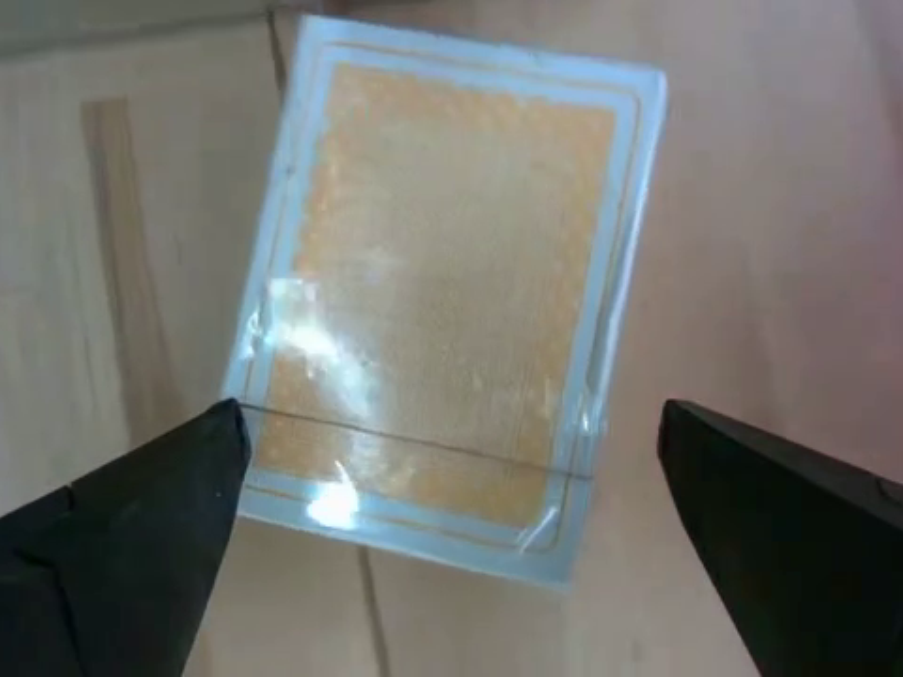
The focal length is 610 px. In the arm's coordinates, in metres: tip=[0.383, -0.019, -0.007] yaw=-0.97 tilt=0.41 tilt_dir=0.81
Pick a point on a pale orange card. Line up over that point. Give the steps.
Pale orange card: at (439, 292)
Going straight down, the gripper lands at: (465, 436)
Error right in the picture ≈ -0.005 m
Error up in the picture ≈ 0.026 m
Picture right, in the arm's axes = (cos(yaw), sin(yaw)) = (cos(-0.97), sin(-0.97)) = (0.565, -0.825)
Picture up, in the arm's axes = (-sin(yaw), cos(yaw)) = (0.825, 0.565)
Move = error right × picture right + error up × picture up = -0.005 × (0.565, -0.825) + 0.026 × (0.825, 0.565) = (0.019, 0.019) m
Goal = tip + move = (0.383, -0.019) + (0.019, 0.019) = (0.402, 0.000) m
Distance to move = √(0.019² + 0.019²) = 0.027 m
Already lined up (within 0.02 m)? 0.027 ≥ 0.02, so no
